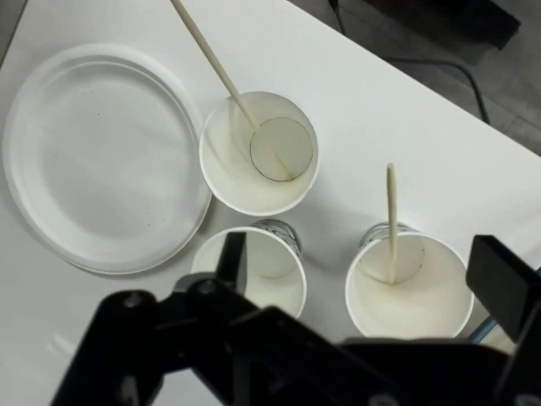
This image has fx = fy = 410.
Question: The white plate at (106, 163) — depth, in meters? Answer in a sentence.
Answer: In camera coordinates, the white plate at (106, 163) has a depth of 0.431 meters.

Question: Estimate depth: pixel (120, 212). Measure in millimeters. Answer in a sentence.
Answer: In this image, the depth of pixel (120, 212) is roughly 435 millimeters.

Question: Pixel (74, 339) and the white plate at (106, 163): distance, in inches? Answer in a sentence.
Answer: The distance separating pixel (74, 339) and the white plate at (106, 163) is roughly 8.2 inches.

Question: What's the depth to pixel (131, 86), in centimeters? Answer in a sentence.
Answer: From the viewpoint of this photo, pixel (131, 86) is 41.2 centimeters away.

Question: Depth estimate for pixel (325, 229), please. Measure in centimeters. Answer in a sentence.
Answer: Pixel (325, 229) is at a depth of 40.5 centimeters.

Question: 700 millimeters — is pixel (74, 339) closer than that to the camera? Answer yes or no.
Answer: Yes

